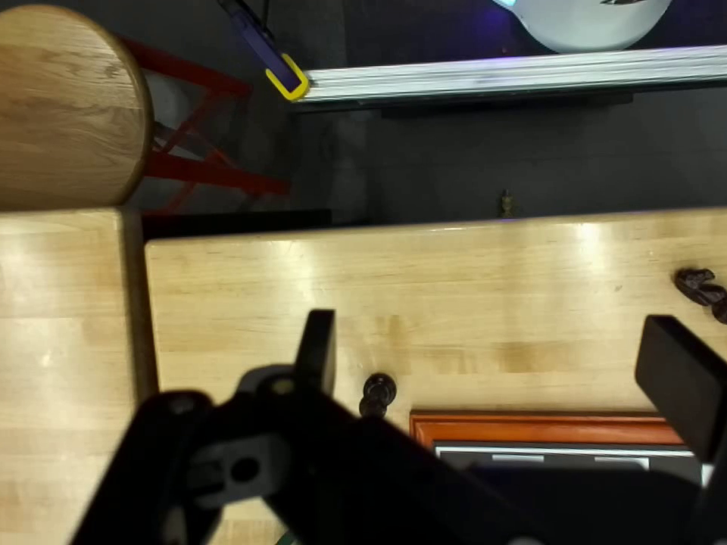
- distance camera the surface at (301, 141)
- 164.2 cm.
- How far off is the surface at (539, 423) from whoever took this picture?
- 44.4 cm.
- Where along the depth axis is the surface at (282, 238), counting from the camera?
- 48.7 cm.
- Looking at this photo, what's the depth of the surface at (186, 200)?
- 168.2 cm.
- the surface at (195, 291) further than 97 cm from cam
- No.
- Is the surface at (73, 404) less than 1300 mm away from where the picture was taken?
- Yes.
